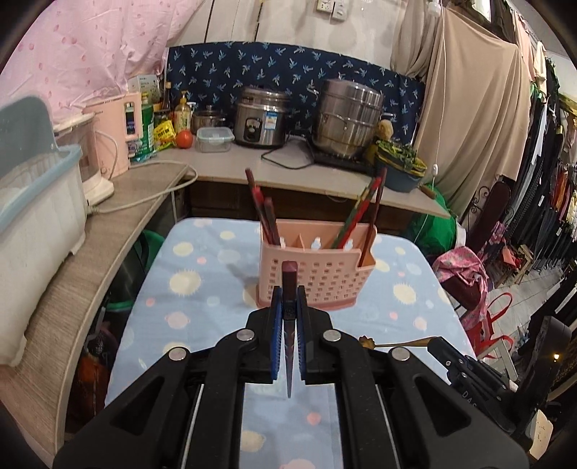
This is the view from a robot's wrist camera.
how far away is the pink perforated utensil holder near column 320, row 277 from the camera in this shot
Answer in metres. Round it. 0.32 m
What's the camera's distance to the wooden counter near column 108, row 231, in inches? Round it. 13 in
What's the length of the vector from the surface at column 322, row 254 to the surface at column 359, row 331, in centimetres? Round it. 18 cm
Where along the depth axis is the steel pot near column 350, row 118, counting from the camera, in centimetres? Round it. 75 cm
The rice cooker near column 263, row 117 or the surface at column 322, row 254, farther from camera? The rice cooker near column 263, row 117
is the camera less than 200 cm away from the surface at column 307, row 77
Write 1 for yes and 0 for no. 1
